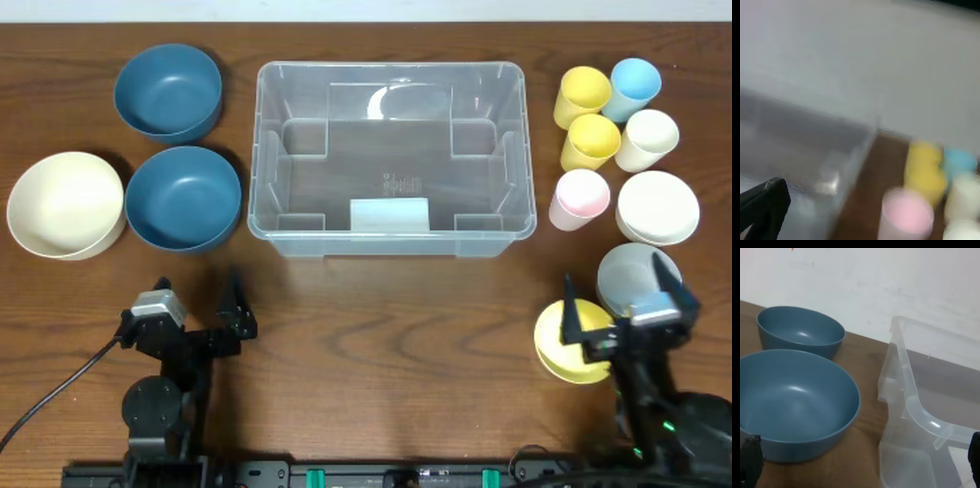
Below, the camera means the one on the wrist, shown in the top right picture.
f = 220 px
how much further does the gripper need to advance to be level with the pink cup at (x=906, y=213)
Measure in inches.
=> It's 7.2 inches.
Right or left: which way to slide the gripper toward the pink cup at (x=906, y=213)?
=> Looks like right.
